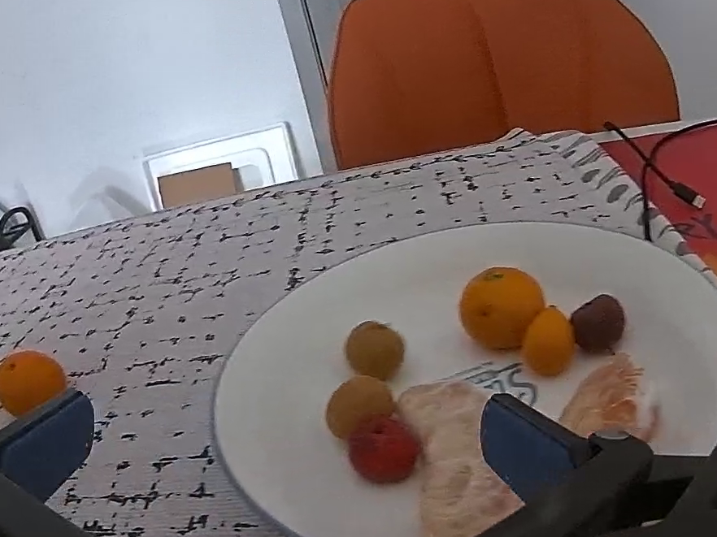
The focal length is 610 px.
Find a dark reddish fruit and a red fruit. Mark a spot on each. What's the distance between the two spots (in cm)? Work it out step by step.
Dark reddish fruit: pixel (598, 322), depth ≈ 22.6 cm
Red fruit: pixel (383, 448), depth ≈ 20.5 cm
Offset in the image plane ≈ 10.3 cm
Depth offset = 22.6 − 20.5 = 2.1 cm
Total distance = √(offset in the image plane² + depth offset²) = √(10.3² + 2.1²) = 10.5 cm
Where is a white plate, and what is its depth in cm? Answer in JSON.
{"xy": [674, 284], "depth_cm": 21.5}
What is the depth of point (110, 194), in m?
1.91
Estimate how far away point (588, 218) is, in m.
0.35
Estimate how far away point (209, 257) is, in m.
0.45
